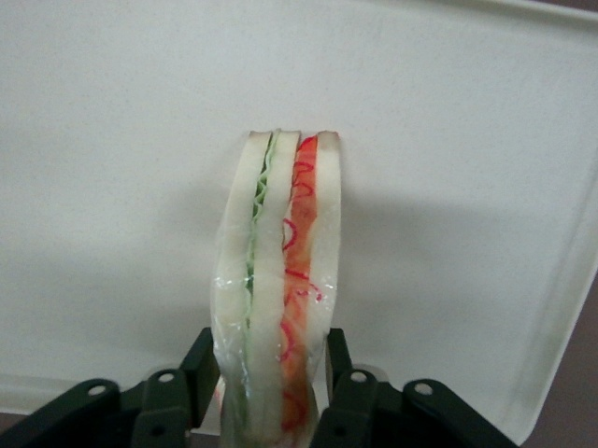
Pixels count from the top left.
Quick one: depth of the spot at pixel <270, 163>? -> 16.0cm
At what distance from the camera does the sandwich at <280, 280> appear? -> 13.6cm
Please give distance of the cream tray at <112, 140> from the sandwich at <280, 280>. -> 12.1cm
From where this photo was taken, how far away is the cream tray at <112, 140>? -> 18.6cm
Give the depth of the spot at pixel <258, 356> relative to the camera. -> 13.2cm
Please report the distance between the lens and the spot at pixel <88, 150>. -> 18.7cm
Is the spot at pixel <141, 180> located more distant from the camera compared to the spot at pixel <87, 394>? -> yes
